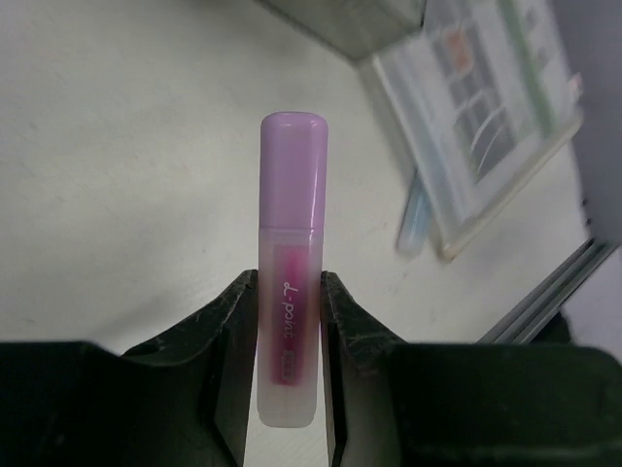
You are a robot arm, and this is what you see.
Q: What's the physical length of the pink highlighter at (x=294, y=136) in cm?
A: 11.1 centimetres
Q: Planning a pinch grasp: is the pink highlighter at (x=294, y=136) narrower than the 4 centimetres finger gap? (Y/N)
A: Y
